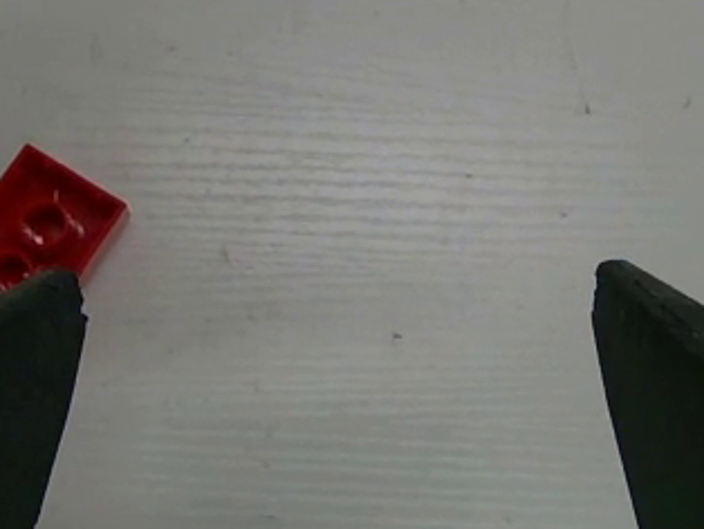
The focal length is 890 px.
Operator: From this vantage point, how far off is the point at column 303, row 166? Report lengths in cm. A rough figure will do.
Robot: about 27 centimetres
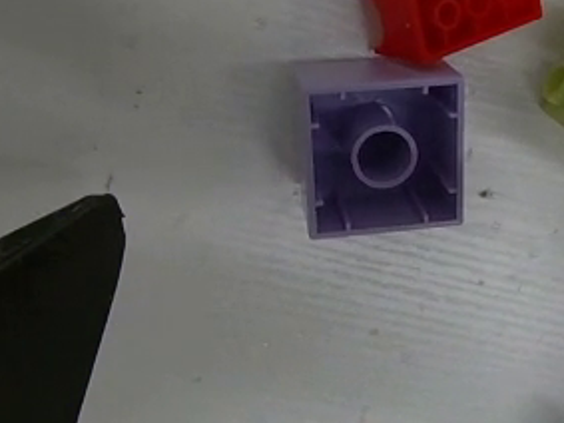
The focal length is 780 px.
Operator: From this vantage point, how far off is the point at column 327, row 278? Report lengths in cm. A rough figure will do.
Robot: about 19 centimetres
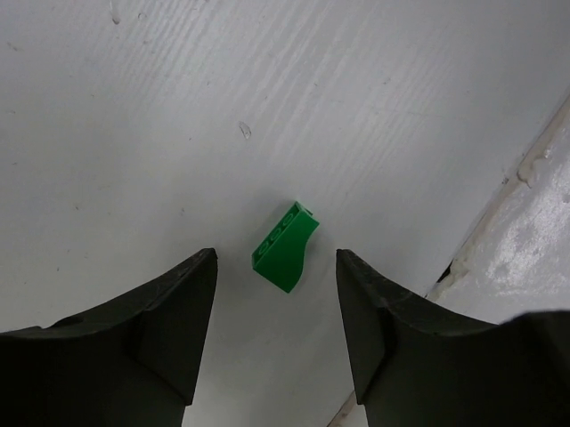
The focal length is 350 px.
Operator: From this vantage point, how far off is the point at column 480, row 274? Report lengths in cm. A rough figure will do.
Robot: about 17 centimetres
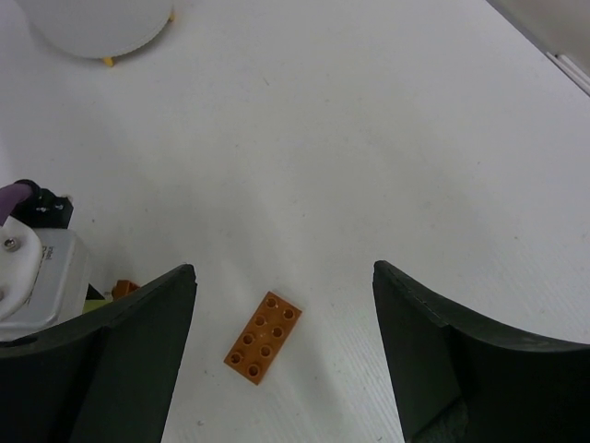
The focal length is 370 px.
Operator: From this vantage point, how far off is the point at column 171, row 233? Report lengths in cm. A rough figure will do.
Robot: about 32 centimetres
